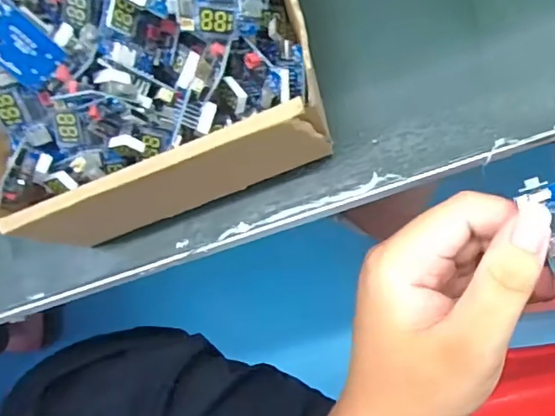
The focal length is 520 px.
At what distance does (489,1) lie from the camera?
0.769ft

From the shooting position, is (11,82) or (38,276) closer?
(11,82)

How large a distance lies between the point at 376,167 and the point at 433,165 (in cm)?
2.6

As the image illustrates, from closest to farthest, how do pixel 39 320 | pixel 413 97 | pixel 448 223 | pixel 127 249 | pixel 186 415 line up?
pixel 448 223 → pixel 413 97 → pixel 127 249 → pixel 186 415 → pixel 39 320

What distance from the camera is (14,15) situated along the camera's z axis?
0.215m

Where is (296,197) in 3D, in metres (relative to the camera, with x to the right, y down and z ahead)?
(0.010, -0.004, 0.246)

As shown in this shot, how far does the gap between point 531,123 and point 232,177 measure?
0.445 feet

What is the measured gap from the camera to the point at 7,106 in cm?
22.1

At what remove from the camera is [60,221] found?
24.1cm

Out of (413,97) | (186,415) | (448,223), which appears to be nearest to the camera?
(448,223)

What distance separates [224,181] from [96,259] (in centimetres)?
8.0

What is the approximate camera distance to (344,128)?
24.2 centimetres

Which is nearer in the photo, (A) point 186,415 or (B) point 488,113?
(B) point 488,113

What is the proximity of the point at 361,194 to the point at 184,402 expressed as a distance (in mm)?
236

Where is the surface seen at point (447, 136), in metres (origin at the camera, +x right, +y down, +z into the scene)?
(0.077, -0.032, 0.231)

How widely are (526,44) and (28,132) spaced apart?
0.706ft

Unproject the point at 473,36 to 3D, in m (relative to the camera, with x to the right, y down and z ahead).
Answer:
(0.090, -0.077, 0.236)

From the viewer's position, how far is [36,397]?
1.258ft

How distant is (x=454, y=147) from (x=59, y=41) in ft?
0.544

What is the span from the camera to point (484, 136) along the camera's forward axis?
8.91 inches

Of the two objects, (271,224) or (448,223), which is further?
(271,224)

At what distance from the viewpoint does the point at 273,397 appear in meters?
0.418

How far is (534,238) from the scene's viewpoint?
0.195m
